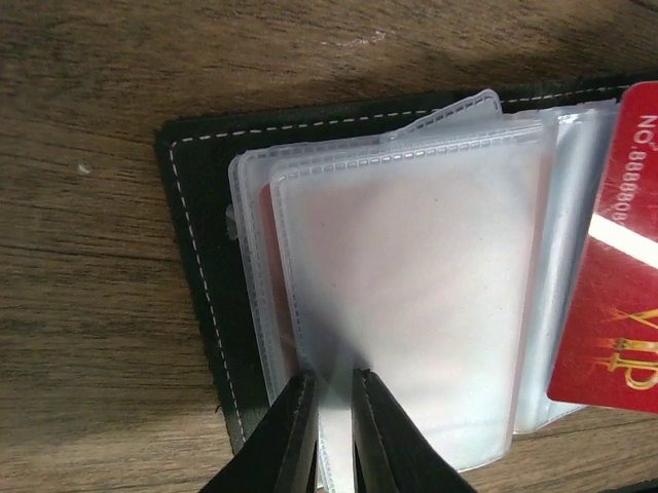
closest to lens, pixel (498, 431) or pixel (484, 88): pixel (484, 88)
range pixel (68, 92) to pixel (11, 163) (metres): 0.015
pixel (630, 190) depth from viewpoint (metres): 0.086
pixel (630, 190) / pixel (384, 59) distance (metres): 0.060
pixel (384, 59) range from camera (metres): 0.081
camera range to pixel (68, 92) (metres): 0.066
